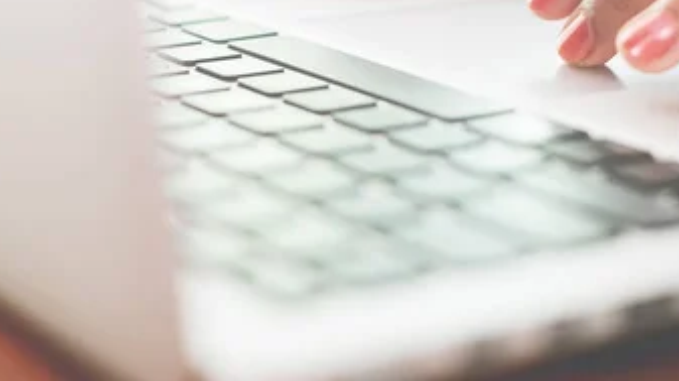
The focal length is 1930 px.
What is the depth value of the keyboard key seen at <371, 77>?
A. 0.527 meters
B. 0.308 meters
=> A
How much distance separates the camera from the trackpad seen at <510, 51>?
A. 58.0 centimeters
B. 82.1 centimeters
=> A
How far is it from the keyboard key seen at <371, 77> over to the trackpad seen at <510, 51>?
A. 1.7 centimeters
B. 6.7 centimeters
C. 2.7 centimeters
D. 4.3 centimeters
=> B
